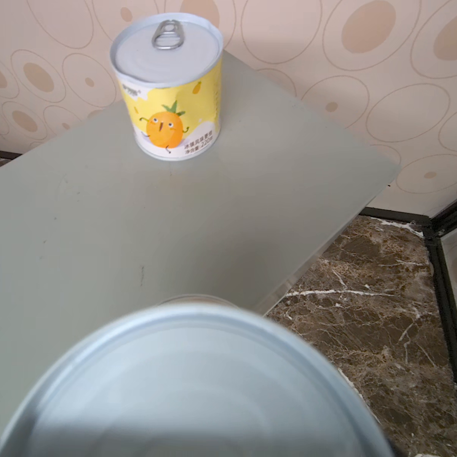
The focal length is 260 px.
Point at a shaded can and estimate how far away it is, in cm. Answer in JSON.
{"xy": [167, 50], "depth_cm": 17.0}
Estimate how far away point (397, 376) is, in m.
0.425
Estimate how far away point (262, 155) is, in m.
0.200
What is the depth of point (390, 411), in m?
0.404
